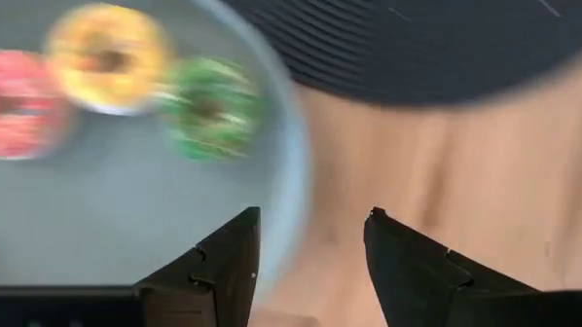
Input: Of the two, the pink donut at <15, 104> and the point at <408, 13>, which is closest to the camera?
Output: pink donut at <15, 104>
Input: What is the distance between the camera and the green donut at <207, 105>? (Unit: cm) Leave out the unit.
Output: 15.5
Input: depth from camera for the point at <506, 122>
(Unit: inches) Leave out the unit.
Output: 7.8
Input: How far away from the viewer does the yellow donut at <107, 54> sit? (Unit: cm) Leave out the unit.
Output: 14.5
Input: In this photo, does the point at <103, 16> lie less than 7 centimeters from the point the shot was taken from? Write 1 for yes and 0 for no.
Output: 0
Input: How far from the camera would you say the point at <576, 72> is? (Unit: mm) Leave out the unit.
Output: 203
